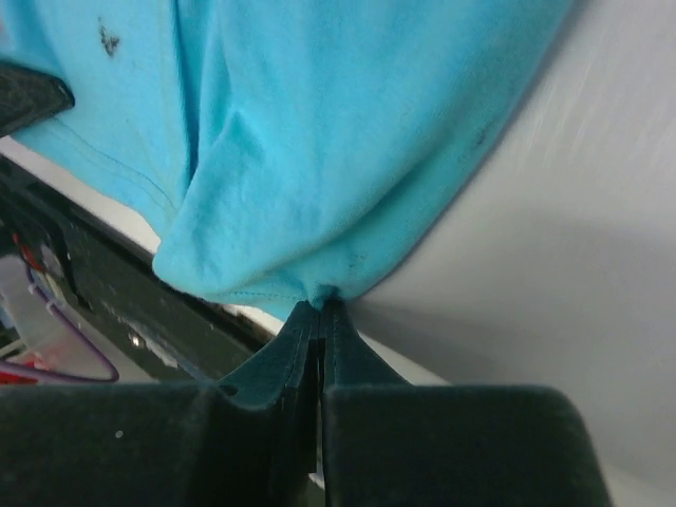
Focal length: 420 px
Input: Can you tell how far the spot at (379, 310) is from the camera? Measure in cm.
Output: 13 centimeters.
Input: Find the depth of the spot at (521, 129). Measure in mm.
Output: The spot at (521, 129) sits about 83 millimeters away.
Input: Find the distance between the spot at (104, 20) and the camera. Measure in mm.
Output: That's 146 millimeters.
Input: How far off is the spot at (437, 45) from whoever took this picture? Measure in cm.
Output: The spot at (437, 45) sits about 8 centimeters away.
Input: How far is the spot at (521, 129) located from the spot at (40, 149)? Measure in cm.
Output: roughly 23 centimeters
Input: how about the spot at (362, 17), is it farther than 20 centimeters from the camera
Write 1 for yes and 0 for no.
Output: 0
